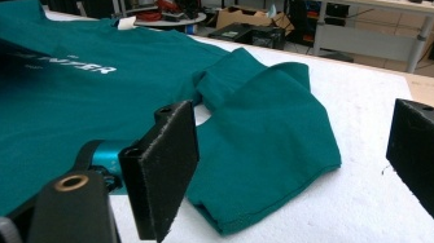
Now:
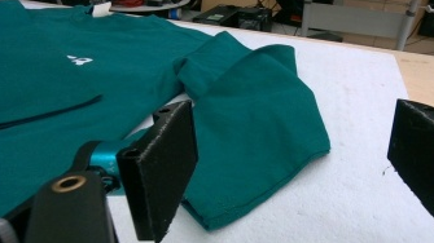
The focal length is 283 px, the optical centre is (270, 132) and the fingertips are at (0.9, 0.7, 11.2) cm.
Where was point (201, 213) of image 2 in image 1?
[215, 218]
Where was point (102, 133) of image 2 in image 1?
[123, 138]
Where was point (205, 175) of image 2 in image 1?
[220, 182]
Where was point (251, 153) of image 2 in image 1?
[265, 163]
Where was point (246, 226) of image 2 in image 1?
[258, 233]
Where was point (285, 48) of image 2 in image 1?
[300, 66]
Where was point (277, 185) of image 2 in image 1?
[289, 195]
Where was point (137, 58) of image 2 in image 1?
[158, 70]
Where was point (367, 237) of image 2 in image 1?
out of view
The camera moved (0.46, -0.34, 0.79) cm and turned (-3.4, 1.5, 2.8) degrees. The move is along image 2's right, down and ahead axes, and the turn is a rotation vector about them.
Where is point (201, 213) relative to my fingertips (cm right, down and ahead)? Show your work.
Match in image 1: (215, 218)
Lens distortion: small, but the point shifts too little to triangulate reliably
Depth by eye ~ 14.7 cm
Right of the camera = (x - centre x) * depth / focal length = (201 - 270) * 14.7 / 283 = -3.6 cm
Down from the camera = (y - centre y) * depth / focal length = (213 - 132) * 14.7 / 283 = 4.2 cm
From the fingertips = (right, down, depth) - fingertips = (-3.6, 4.2, 14.7) - (0.9, 0.7, 11.2) = (-4.5, 3.5, 3.5) cm
Would the fingertips close on that exact spot? no
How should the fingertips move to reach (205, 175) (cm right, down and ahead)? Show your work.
Match in image 1: (220, 182)
Lens distortion: small
Corrected for the turn = (220, 182) rotated by (3.4, -1.5, -2.8) degrees = (215, 168)
Disparity in x = 215 - 205 = 10 px
Pixels from centre = 215 - 270 = -55 px
Depth = (focal length * move right - pixels from centre * move ahead) / disparity = (283 * 0.46 - (-55) * 0.79) / 10 = (130.18 - (-43.45)) / 10 = 173.63 / 10 = 17.4 cm
Right of the camera = (x - centre x) * depth / focal length = (205 - 270) * 17.4 / 283 = -4.0 cm
Down from the camera = (y - centre y) * depth / focal length = (175 - 132) * 17.4 / 283 = 2.6 cm
From the fingertips = (right, down, depth) - fingertips = (-4.0, 2.6, 17.4) - (0.9, 0.7, 11.2) = (-4.9, 1.9, 6.2) cm
Would the fingertips close on that exact spot? no
